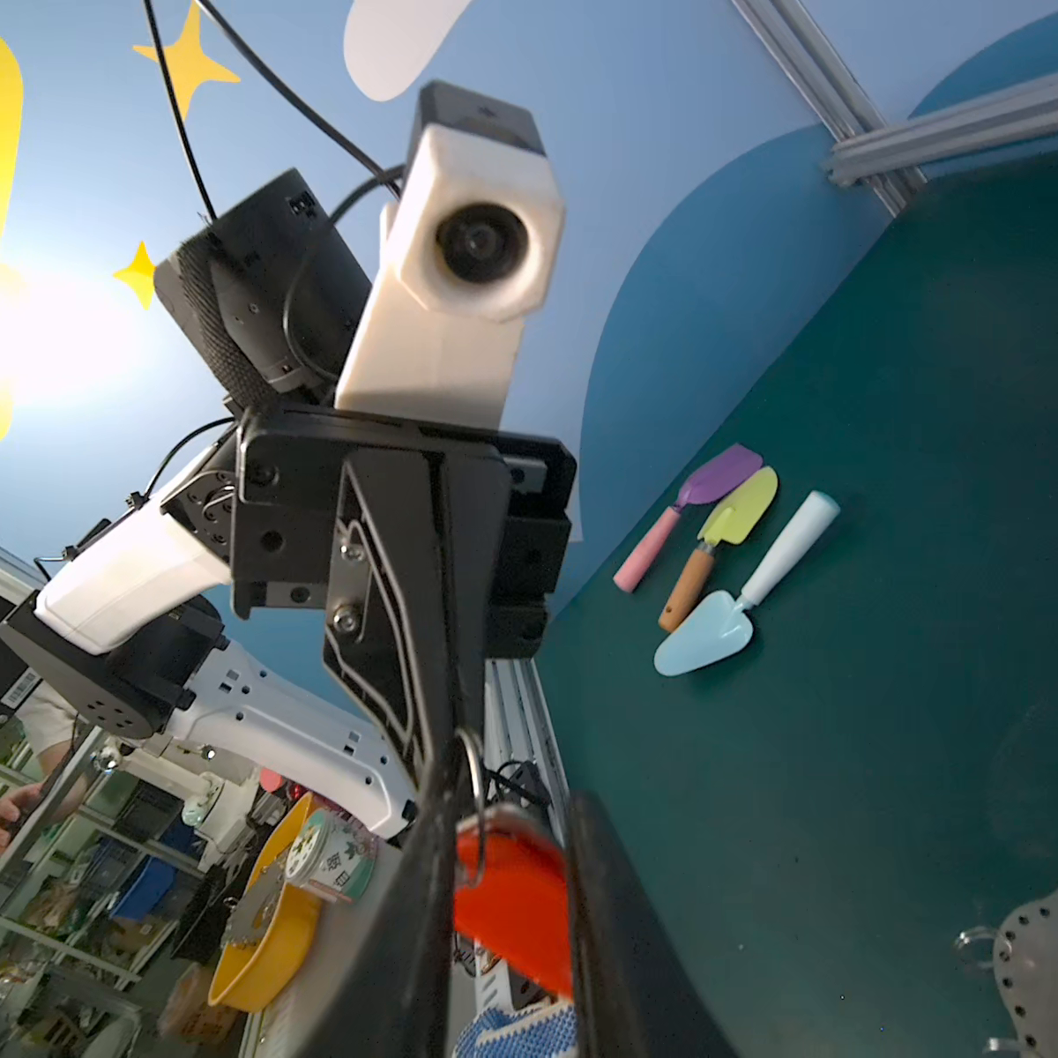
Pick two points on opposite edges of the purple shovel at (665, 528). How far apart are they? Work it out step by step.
Actual size ≈ 20.0 cm
Opposite edges: (613, 579), (748, 449)
Size in pixels = √((748 - 613)² + (579 - 449)²) = 187 px
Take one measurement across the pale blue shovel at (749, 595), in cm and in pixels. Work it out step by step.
Actual size ≈ 19.1 cm
Opposite edges: (671, 675), (838, 507)
Size in pixels = √((838 - 671)² + (675 - 507)²) = 237 px
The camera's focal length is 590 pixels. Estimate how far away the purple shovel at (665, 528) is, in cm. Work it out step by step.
Depth = focal length × actual size / size in pixels = 590 × 20.0 / 187 = 63.1 cm
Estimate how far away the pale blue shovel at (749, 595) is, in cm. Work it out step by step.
Depth = focal length × actual size / size in pixels = 590 × 19.1 / 237 = 47.5 cm
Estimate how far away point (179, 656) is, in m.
0.420
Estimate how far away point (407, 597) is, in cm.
13.0
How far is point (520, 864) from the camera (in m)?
0.127
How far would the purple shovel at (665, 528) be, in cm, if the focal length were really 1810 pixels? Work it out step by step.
Depth = focal length × actual size / size in pixels = 1810 × 20.0 / 187 = 193.6 cm
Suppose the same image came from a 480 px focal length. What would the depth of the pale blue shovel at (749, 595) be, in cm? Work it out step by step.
Depth = focal length × actual size / size in pixels = 480 × 19.1 / 237 = 38.7 cm
